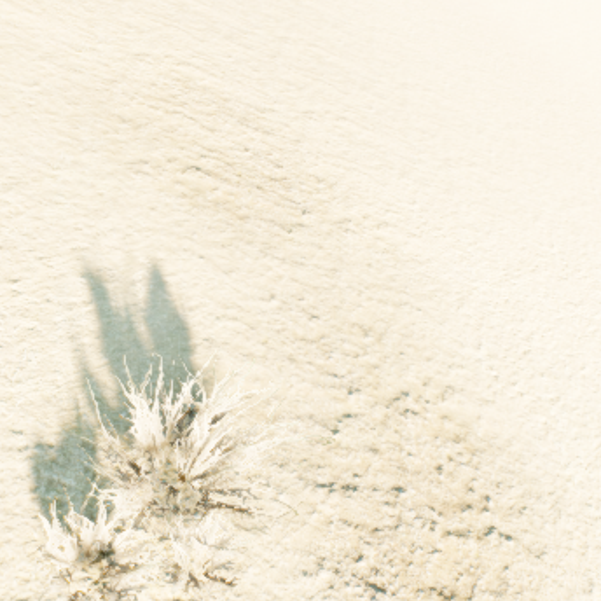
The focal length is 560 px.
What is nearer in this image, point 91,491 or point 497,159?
point 91,491

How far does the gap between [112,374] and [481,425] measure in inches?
204

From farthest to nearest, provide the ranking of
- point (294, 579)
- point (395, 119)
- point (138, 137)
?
point (395, 119) > point (138, 137) > point (294, 579)

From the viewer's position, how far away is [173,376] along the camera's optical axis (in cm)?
615

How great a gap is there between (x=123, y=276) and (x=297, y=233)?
134 inches

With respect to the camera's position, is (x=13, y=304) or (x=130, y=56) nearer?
(x=13, y=304)

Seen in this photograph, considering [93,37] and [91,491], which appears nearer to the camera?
[91,491]

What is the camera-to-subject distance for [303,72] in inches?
560

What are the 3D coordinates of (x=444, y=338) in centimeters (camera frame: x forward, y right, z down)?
(922, 215, 65)

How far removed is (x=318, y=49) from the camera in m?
15.8

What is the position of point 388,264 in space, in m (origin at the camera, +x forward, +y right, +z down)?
(9.97, 1.39, -0.54)

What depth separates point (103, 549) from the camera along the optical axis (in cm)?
430

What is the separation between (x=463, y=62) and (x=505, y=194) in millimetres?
8842

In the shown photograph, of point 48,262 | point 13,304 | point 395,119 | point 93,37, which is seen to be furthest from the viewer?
point 395,119

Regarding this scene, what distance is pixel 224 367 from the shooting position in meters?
6.61

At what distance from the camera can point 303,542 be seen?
18.1ft

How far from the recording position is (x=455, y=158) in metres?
14.7

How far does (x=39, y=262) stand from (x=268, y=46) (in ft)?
33.1

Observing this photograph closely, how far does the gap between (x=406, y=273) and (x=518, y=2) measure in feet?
102

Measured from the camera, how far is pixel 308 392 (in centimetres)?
700

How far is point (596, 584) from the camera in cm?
711

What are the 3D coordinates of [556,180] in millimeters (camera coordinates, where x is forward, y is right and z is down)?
(16893, 6638, -3069)

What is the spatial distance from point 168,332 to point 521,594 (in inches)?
195
